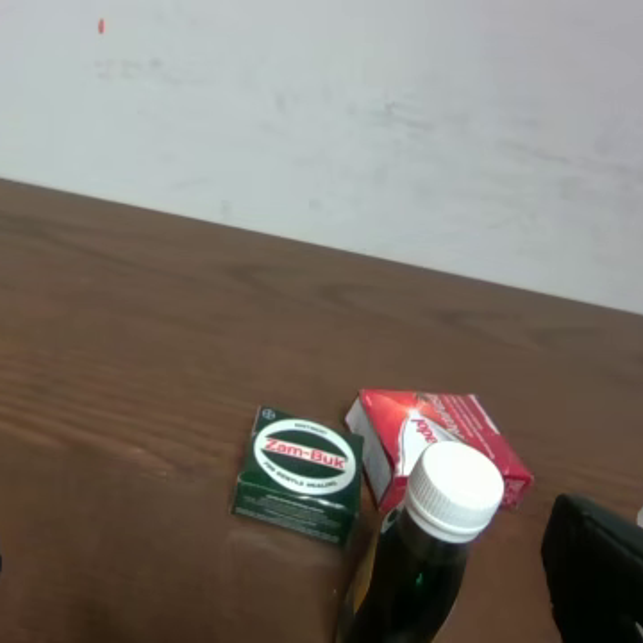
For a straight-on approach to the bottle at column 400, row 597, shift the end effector 5.2 cm to the right and 10.6 cm down.
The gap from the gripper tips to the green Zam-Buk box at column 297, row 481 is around 20.4 cm.
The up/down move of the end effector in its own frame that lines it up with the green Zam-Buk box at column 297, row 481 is 12.8 cm down.
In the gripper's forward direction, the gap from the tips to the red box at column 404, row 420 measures 20.5 cm.
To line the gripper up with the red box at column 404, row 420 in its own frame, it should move 8.6 cm to the right and 12.5 cm down.
